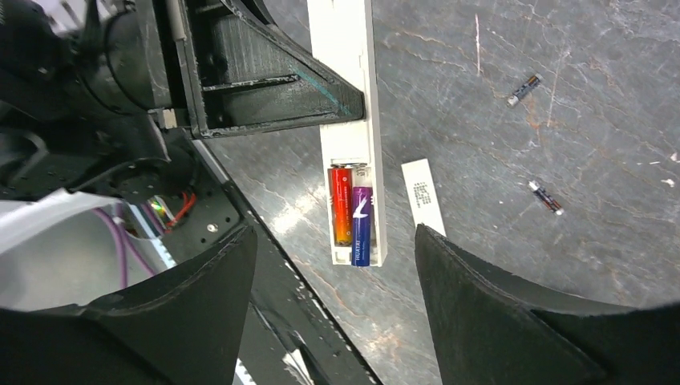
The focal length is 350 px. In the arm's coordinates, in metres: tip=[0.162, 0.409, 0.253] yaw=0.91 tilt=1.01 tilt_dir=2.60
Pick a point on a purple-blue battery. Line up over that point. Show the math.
Purple-blue battery: at (362, 192)
Where the gripper would land: (349, 233)
Error right in the image ≈ 0.008 m
Error up in the image ≈ 0.021 m
Image right, in the arm's axes = (cos(yaw), sin(yaw)) = (cos(0.91), sin(0.91)) = (0.614, 0.790)
Image up, in the arm's axes = (-sin(yaw), cos(yaw)) = (-0.790, 0.614)
Move = error right × image right + error up × image up = 0.008 × (0.614, 0.790) + 0.021 × (-0.790, 0.614) = (-0.012, 0.019) m
Target = tip + move = (0.162, 0.409) + (-0.012, 0.019) = (0.150, 0.428) m
Length of the move = √((-0.012)² + 0.019²) = 0.022 m
Lined up to begin with (within 0.02 m)? 0.022 ≥ 0.02, so no
